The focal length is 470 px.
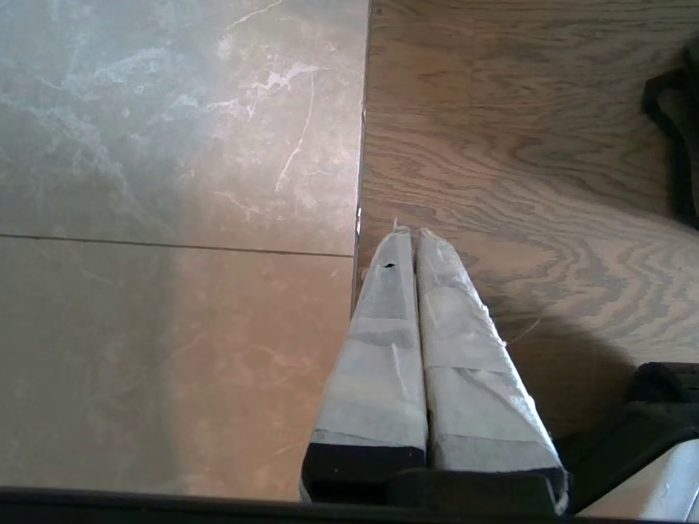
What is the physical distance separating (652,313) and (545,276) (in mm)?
143

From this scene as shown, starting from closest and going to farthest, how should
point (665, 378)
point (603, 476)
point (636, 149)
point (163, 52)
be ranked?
point (603, 476) → point (665, 378) → point (636, 149) → point (163, 52)

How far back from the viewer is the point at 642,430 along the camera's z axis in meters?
0.355

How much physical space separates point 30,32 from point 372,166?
1.546ft

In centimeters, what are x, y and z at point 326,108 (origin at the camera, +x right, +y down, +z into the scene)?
(-2.7, -19.3, 58.7)

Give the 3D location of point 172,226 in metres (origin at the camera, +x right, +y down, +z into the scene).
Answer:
(-0.225, -0.045, 0.605)

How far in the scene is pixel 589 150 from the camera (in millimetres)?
563

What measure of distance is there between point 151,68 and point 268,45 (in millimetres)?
153

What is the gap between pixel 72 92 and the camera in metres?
0.610

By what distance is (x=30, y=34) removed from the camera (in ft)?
2.009

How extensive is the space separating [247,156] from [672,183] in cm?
53.1

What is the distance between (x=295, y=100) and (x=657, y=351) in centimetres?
55.7

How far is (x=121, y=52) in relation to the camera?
60.3 cm

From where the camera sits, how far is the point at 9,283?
63.0 cm

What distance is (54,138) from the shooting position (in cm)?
61.4

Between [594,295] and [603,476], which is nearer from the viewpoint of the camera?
[603,476]

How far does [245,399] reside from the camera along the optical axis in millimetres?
606

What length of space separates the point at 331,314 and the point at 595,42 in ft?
1.539

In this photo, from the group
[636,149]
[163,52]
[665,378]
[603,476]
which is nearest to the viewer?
[603,476]

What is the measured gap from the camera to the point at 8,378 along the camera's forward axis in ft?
2.099

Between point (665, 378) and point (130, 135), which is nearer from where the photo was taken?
point (665, 378)

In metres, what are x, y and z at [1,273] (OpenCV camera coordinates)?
(-0.460, 0.015, 0.631)

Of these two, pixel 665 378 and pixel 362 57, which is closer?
pixel 665 378
